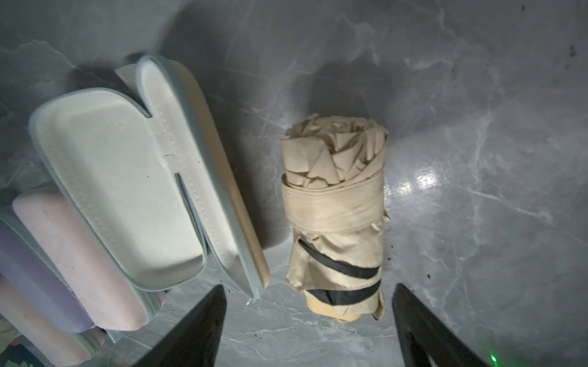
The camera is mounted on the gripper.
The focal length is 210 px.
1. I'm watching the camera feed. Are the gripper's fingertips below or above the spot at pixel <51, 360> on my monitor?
Above.
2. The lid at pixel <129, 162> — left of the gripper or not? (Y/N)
Y.
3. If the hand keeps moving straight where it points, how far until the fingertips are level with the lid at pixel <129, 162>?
4.4 inches.
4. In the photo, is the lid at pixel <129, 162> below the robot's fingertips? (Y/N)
N.
